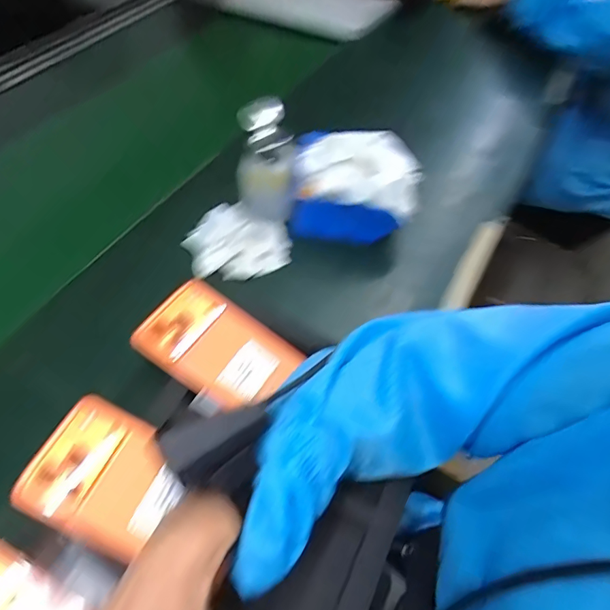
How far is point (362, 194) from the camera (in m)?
0.501
